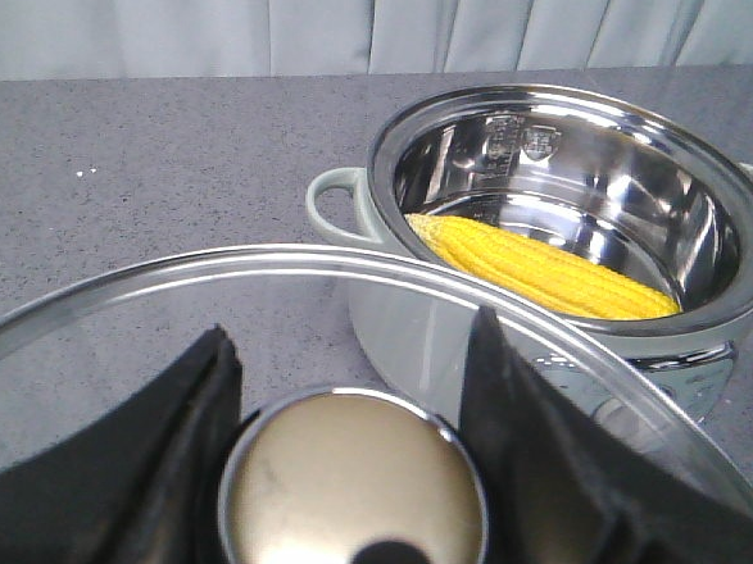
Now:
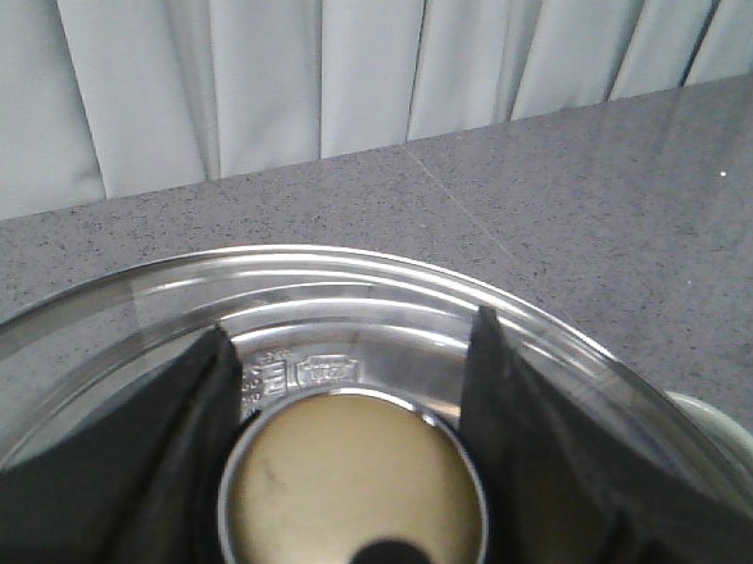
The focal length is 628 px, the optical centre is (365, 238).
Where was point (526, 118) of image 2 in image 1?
[687, 66]
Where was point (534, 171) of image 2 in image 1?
[687, 100]
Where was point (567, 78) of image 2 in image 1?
[731, 36]
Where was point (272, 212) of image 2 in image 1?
hidden
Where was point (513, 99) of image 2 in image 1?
[680, 47]
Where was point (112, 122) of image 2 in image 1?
[388, 15]
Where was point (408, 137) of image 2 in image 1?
[587, 64]
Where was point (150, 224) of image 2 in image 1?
[398, 91]
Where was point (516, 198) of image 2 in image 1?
[668, 114]
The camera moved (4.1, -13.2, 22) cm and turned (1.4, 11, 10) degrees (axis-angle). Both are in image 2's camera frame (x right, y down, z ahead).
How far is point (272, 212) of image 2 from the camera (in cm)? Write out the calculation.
Match in image 1: hidden, so can't triangulate
Depth ≈ 52.1 cm
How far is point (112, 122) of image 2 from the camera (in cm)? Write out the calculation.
Match in image 1: (388, 15)
Lens distortion: small
With the camera's turn undone = (388, 15) rotated by (-1.4, -11, -10) degrees = (229, 38)
Shift in x = 229 - 112 = 117 px
Pixels from centre = 229 - 365 = -136 px
Depth = (focal length · move right - pixels from centre · move ahead) / shift = (628 · 4.1 - (-136) · 22) / 117 = (2574.8 - (-2992)) / 117 = 5566.8 / 117 = 47.6 cm
